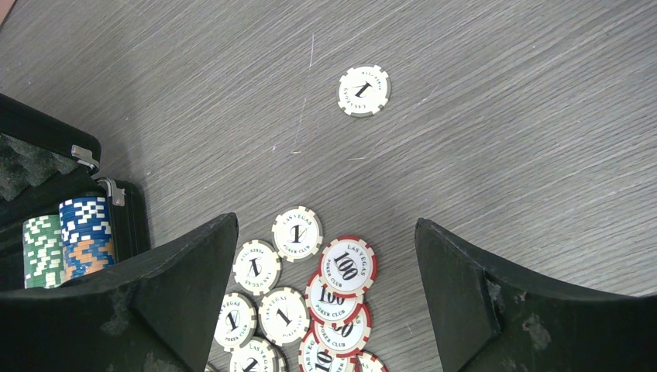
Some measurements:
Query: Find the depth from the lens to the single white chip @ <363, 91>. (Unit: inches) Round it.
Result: Measured from the camera, the single white chip @ <363, 91> is 9 in away.
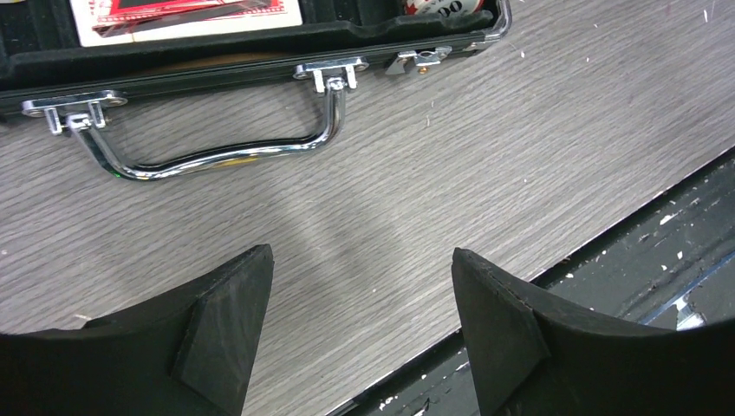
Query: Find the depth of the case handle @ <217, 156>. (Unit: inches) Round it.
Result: Measured from the camera, the case handle @ <217, 156> is 7 in away.
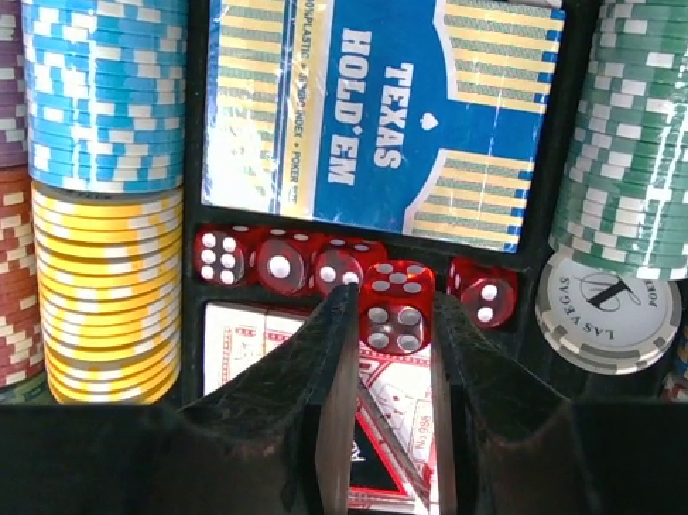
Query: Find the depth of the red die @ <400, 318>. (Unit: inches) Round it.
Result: Measured from the camera, the red die @ <400, 318> is 6 in away.
